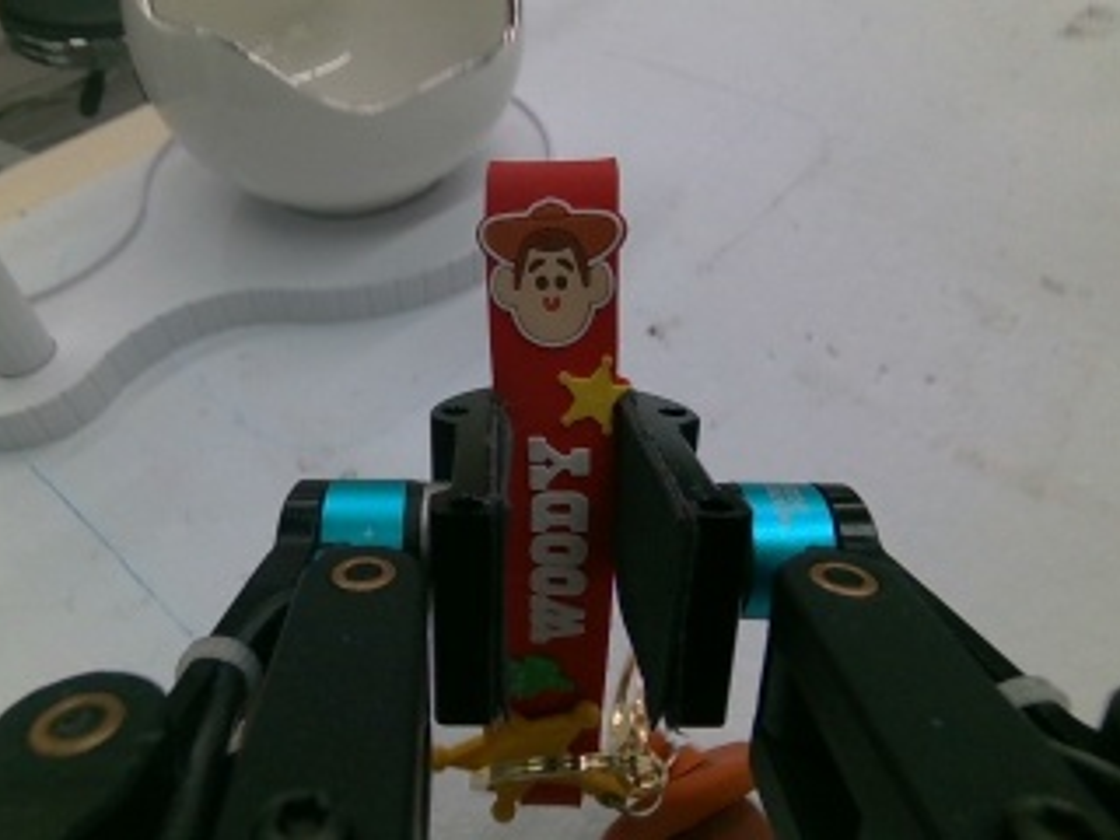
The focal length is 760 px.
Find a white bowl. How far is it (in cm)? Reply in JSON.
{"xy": [351, 113], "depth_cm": 22.8}
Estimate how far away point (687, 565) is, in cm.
7.5
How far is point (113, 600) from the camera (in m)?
0.20
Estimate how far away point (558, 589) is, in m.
0.10
